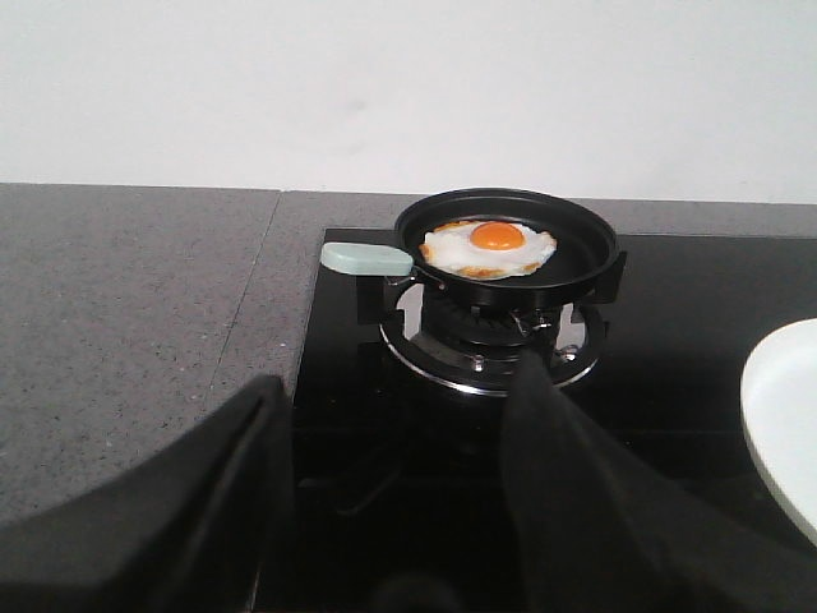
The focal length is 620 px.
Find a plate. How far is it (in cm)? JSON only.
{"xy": [779, 383], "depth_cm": 37.9}
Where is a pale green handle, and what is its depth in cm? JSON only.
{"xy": [350, 258], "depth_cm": 36.9}
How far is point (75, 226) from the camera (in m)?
0.64
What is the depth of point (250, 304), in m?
0.54
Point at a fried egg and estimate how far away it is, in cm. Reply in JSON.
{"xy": [472, 249], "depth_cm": 47.1}
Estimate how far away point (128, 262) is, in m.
0.58
